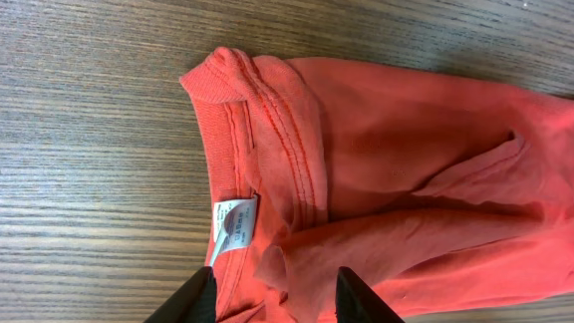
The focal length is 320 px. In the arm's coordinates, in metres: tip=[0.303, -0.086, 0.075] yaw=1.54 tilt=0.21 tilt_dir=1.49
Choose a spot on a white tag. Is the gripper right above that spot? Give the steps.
White tag: at (234, 211)
Where the gripper would land: (244, 165)
Error right in the image ~ -0.006 m
Error up in the image ~ -0.025 m
Image right, in the arm's axes = (cos(yaw), sin(yaw)) = (cos(1.54), sin(1.54)) = (0.031, 1.000)
Image up, in the arm's axes = (-sin(yaw), cos(yaw)) = (-1.000, 0.031)
Move = error right * image right + error up * image up = -0.006 * (0.031, 1.000) + (-0.025) * (-1.000, 0.031) = (0.025, -0.007) m
Goal = tip + move = (0.303, -0.086) + (0.025, -0.007) = (0.328, -0.093) m
Distance to move = sqrt(0.025**2 + (-0.007)**2) = 0.026 m
Lined up (within 0.02 m)? 0.026 >= 0.02, so no
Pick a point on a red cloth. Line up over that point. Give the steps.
Red cloth: at (419, 171)
Where the gripper would land: (244, 165)
Error right in the image ~ 0.102 m
Error up in the image ~ -0.013 m
Image right, in the arm's axes = (cos(yaw), sin(yaw)) = (cos(1.54), sin(1.54)) = (0.031, 1.000)
Image up, in the arm's axes = (-sin(yaw), cos(yaw)) = (-1.000, 0.031)
Move = error right * image right + error up * image up = 0.102 * (0.031, 1.000) + (-0.013) * (-1.000, 0.031) = (0.016, 0.102) m
Goal = tip + move = (0.303, -0.086) + (0.016, 0.102) = (0.319, 0.016) m
Distance to move = sqrt(0.016**2 + 0.102**2) = 0.103 m
Lined up to begin with (within 0.02 m)? 0.103 >= 0.02, so no
